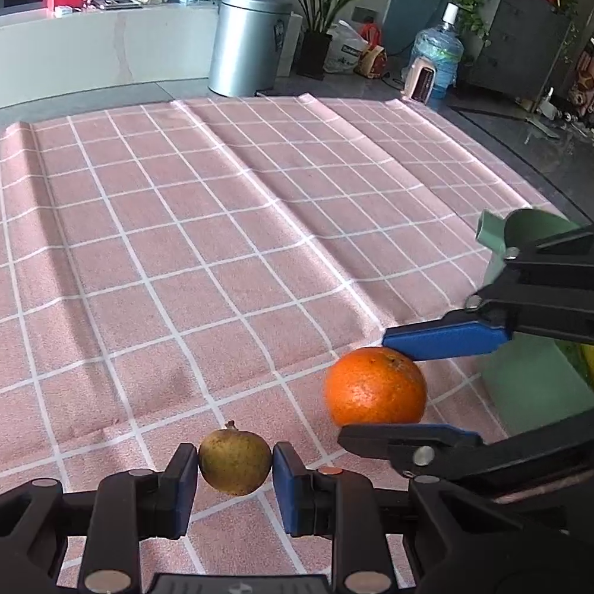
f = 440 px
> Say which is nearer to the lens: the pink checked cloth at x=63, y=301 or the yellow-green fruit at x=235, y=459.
Looks like the yellow-green fruit.
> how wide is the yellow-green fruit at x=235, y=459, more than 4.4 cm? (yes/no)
No
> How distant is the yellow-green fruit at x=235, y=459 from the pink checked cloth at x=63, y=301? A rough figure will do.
Around 15 cm.
